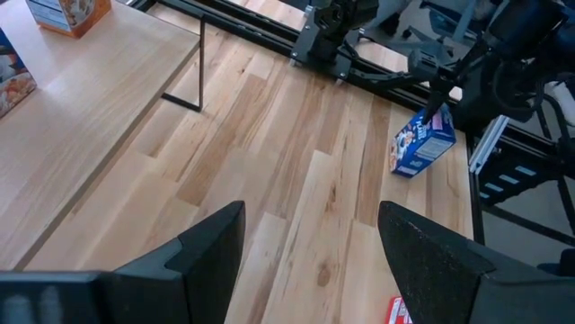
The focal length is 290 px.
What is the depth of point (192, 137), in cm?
46.4
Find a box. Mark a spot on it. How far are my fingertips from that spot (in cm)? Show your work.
Where the fingertips would meet: pixel (316, 215), depth: about 11.0 cm
Box: pixel (422, 143), depth: about 45.7 cm
Forward = object depth - fingertip depth = 45.7 - 11.0 = 34.7 cm
Right of the fingertips: about 20.0 cm
Down from the fingertips: about -5.2 cm
Total distance = sqrt(forward^2 + right^2 + down^2) = sqrt(34.7^2 + 20.0^2 + (-5.2)^2) = 40.4 cm
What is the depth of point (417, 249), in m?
0.080
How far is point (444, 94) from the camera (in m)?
0.418
